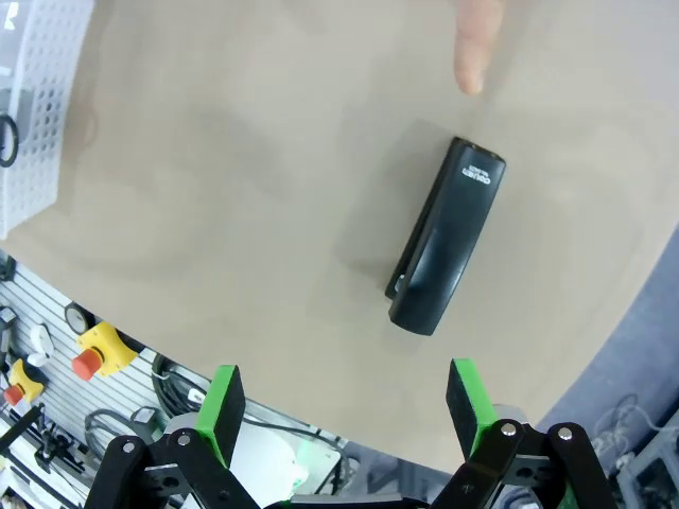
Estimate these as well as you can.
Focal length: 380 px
Prompt: Determine whether the spot at pixel (x=557, y=418) or the spot at pixel (x=49, y=442) is closer to the camera.
Response: The spot at pixel (x=49, y=442).

Prompt: Which object, the spot at pixel (x=458, y=113) or the spot at pixel (x=85, y=297), has more distance to the camera?
Response: The spot at pixel (x=85, y=297).

Prompt: What's the distance to the spot at pixel (x=527, y=195) from the camera position in inches?
Response: 9 in.

Prompt: How far away from the viewer does the spot at pixel (x=517, y=120) sit in inches?
Response: 9 in.

